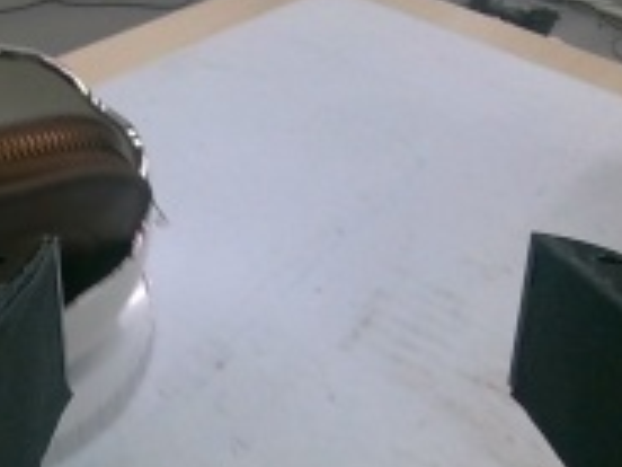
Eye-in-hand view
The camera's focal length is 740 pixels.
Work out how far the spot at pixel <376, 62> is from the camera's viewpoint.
Depth: 58.3 centimeters.
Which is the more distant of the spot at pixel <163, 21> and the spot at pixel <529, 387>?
My answer is the spot at pixel <163, 21>.
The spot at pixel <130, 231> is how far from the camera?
Its depth is about 23.5 centimeters.
